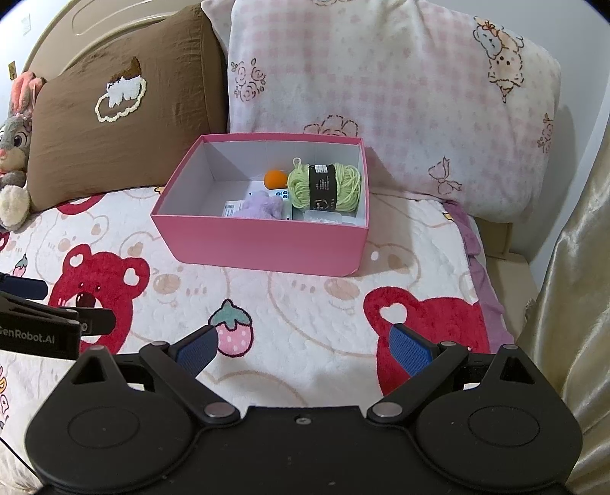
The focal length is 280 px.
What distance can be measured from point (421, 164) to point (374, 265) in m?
0.202

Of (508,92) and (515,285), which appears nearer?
(508,92)

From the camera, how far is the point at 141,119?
41.5 cm

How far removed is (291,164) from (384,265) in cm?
23.9

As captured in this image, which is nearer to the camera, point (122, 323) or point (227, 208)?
point (122, 323)

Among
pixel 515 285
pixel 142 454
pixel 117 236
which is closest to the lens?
pixel 142 454

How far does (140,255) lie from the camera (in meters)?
0.431

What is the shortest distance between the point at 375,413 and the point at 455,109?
1.546 feet

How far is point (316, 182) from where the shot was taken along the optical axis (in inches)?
16.51

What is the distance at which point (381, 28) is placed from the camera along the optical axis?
0.299 metres

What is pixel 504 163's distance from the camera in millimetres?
389

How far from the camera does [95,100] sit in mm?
397

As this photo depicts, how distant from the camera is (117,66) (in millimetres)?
367

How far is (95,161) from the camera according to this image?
463mm

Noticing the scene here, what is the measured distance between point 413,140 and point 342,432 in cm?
47.2

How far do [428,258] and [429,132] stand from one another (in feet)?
0.687

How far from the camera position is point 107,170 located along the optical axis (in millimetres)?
481

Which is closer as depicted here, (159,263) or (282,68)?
(282,68)

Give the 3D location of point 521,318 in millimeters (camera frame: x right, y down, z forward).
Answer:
(575, 145, 575)

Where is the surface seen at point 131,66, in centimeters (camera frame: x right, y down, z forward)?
(-32.2, -37.0, 36.2)

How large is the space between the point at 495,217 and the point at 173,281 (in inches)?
23.88

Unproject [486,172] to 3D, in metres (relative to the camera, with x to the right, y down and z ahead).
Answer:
(0.327, -0.162, 0.411)

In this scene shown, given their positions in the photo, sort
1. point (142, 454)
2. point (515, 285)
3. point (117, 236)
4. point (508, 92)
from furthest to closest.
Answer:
point (515, 285)
point (117, 236)
point (508, 92)
point (142, 454)
